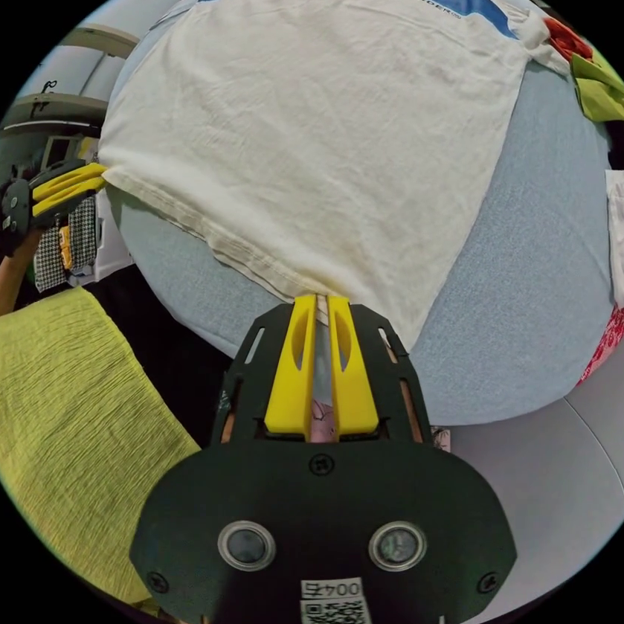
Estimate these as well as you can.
Query: camera to the spot at pixel (x=207, y=213) distance pls
(A) 59.6 centimeters
(B) 87.2 centimeters
(C) 27.8 centimeters
(D) 40.7 centimeters
Result: C
Query: What is the depth value of the spot at pixel (x=154, y=417)?
(A) 22.2 centimeters
(B) 43.0 centimeters
Result: A
Query: how far between the spot at pixel (x=474, y=335) and the spot at pixel (x=489, y=343)
(A) 1.7 centimeters
(B) 3.8 centimeters
(C) 2.5 centimeters
(D) 5.8 centimeters
Result: B
Query: For this image, determine the depth of the spot at pixel (x=172, y=404).
(A) 50.8 centimeters
(B) 27.7 centimeters
Result: B
Query: What's the camera's distance to the spot at pixel (x=246, y=268)?
(A) 29.7 centimeters
(B) 60.3 centimeters
Result: A
Query: Depth to the spot at pixel (x=489, y=343), please.
(A) 41.4 centimeters
(B) 26.0 centimeters
Result: B
Query: What's the camera depth reading for the spot at pixel (x=474, y=335)?
(A) 39.7 centimeters
(B) 17.3 centimeters
(C) 26.2 centimeters
(D) 11.4 centimeters
Result: C
Query: Please tell me the depth of the spot at pixel (x=257, y=265) as seen from the camera.
(A) 29.1 centimeters
(B) 52.1 centimeters
(C) 93.1 centimeters
Result: A
